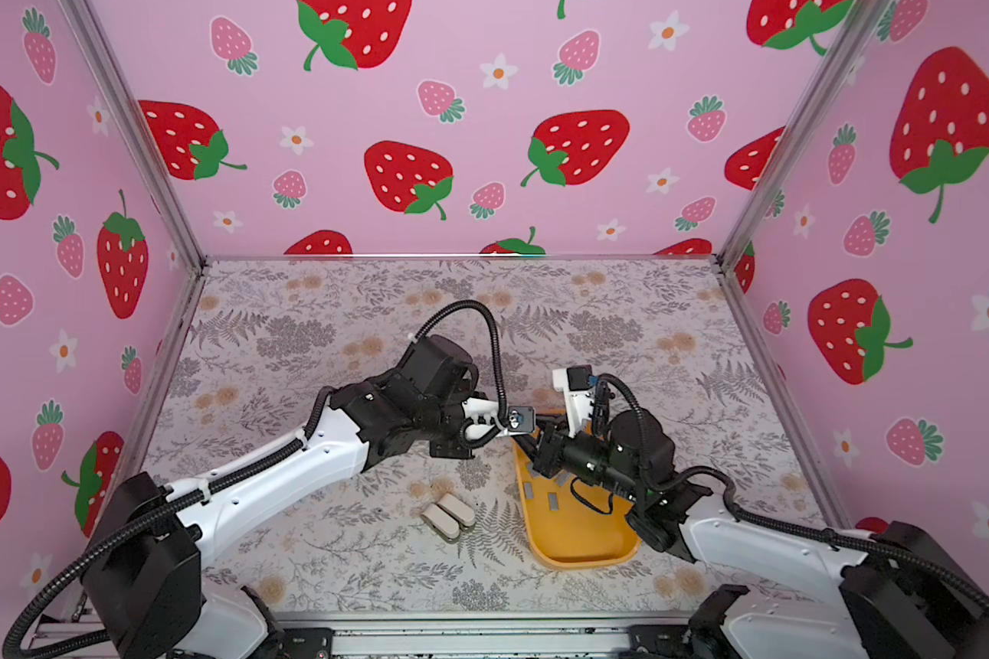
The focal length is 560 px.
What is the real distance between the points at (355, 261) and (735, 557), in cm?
91.1
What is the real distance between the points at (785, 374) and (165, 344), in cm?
124.2
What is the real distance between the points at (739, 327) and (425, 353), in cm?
82.0
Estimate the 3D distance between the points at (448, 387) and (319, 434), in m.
0.16
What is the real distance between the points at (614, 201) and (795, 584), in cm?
80.8
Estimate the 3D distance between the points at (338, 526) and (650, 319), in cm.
71.8
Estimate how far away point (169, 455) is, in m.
0.95
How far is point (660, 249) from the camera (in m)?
1.27
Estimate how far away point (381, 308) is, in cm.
115.4
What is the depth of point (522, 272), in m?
1.22
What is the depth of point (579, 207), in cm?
116.9
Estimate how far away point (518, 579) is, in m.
0.82
